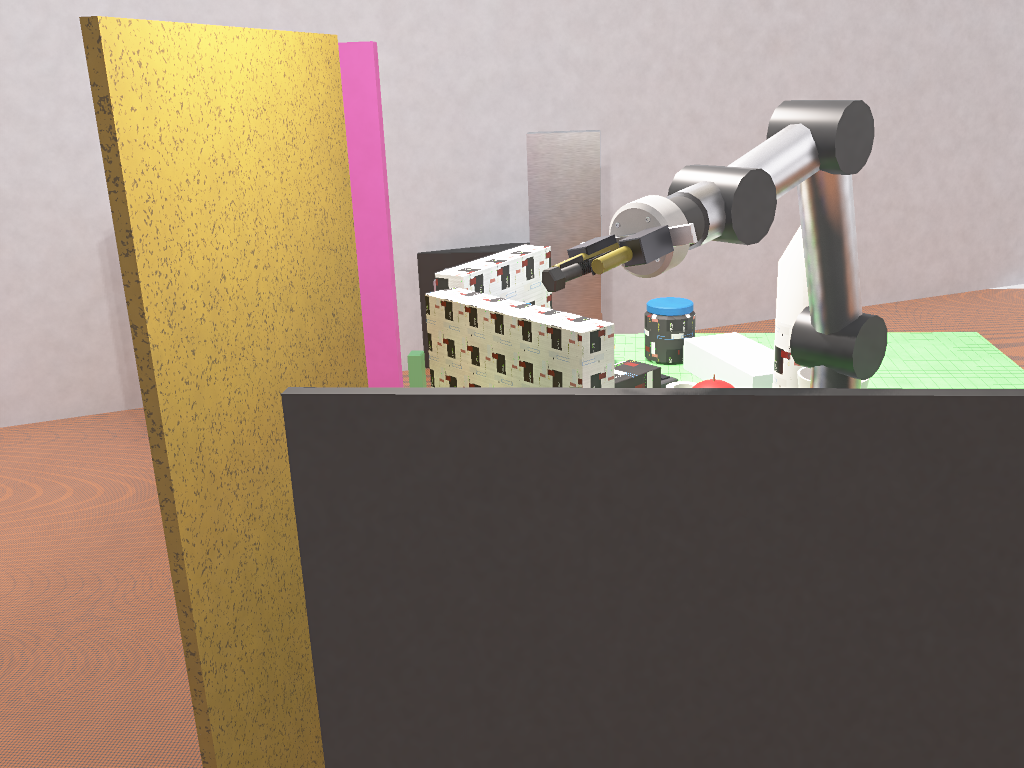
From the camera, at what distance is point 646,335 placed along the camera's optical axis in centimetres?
169.3

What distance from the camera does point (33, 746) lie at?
2.098 meters

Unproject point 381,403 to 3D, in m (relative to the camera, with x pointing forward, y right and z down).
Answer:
(0.911, -0.121, 0.018)

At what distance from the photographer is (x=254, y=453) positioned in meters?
1.404

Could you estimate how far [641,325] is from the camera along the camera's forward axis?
195.45 inches

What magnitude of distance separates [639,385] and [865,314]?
384 millimetres

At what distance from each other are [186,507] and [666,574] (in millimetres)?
603

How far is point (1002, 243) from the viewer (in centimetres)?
563.1

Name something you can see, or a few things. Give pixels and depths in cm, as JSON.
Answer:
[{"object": "jar", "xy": [668, 329], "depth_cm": 165.8}]

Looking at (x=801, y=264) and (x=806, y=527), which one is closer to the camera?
(x=806, y=527)

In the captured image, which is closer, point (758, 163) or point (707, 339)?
point (758, 163)

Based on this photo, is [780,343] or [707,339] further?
[707,339]

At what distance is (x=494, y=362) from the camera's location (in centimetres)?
124.8

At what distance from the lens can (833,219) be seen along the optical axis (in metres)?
1.026

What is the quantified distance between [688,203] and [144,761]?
5.724ft

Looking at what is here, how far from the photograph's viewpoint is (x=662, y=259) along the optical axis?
87.1 cm

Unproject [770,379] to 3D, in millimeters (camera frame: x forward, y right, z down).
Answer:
(1449, 382, -7)

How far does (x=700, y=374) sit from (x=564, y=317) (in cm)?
49.2
